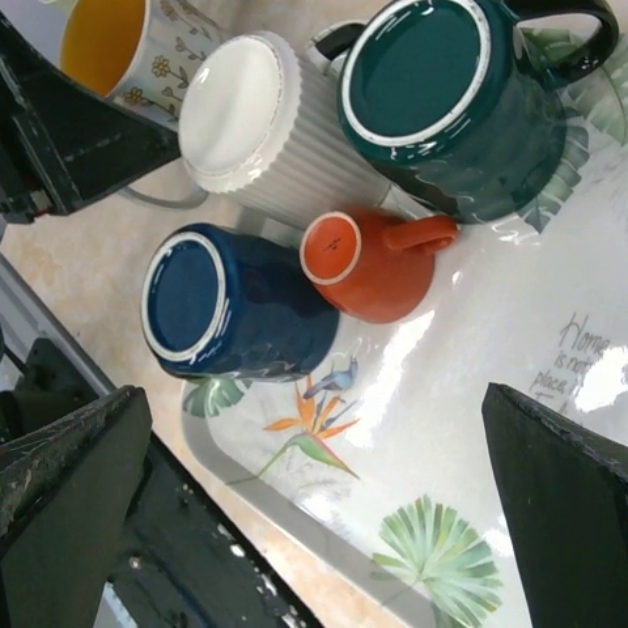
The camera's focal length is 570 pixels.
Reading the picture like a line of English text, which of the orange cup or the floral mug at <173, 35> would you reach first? The floral mug
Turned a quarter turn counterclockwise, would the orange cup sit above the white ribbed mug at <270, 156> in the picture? Yes
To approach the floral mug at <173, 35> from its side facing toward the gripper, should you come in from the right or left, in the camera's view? Right
